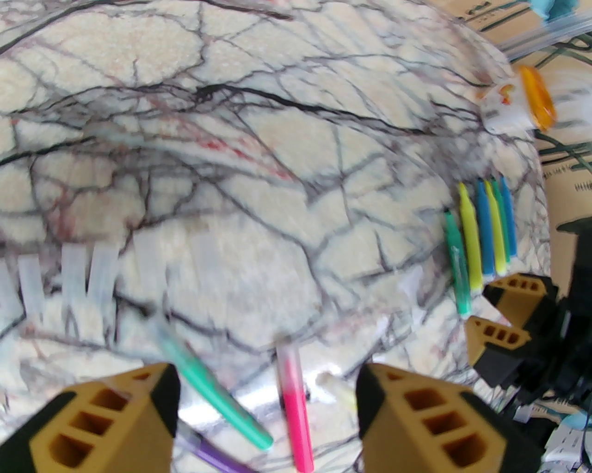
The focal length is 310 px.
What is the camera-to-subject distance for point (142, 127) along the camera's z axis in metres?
0.18

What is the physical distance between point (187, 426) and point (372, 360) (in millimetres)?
156

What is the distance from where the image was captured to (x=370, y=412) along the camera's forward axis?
0.246 ft

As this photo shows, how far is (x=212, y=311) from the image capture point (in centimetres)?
18.6

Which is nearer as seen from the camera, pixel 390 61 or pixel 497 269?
pixel 390 61

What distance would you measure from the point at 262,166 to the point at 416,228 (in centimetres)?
15.2

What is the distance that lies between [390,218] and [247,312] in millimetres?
139

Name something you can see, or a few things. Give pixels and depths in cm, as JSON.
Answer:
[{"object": "glossy marble-patterned table", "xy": [231, 138], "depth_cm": 19.8}, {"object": "pink pen", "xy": [297, 415], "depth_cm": 18.9}]

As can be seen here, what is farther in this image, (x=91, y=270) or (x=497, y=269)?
(x=497, y=269)

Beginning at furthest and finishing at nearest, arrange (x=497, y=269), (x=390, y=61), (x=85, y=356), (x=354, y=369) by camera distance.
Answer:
1. (x=497, y=269)
2. (x=390, y=61)
3. (x=354, y=369)
4. (x=85, y=356)

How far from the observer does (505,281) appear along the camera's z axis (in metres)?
0.20

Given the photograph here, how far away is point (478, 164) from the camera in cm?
30.9

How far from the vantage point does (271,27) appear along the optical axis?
21.5 centimetres

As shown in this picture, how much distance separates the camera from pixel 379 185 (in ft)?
0.79

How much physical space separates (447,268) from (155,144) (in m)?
0.28

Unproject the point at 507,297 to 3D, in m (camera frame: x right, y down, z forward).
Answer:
(0.206, 0.061, 0.196)

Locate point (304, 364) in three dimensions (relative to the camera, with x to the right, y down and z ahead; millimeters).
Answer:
(26, 100, 207)

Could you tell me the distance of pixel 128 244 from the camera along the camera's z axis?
170 millimetres
